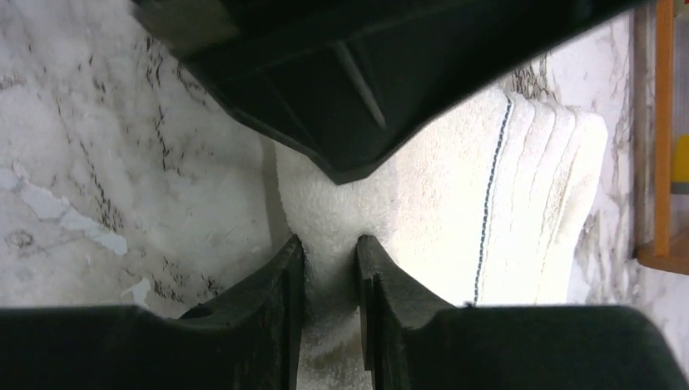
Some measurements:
How far from the camera would you say the point at (278, 112) is? Roughly is fine. Say it as you would aloud.
seventy-six millimetres
what is the distance from camera to the point at (19, 46) minus the distance to the point at (532, 15)
Roughly is fine. Say it as you would aloud.
forty-eight millimetres
In this picture, how far from the camera is the point at (37, 227)? Roughly is fine. Say it as you would aloud.
one hundred fifteen millimetres
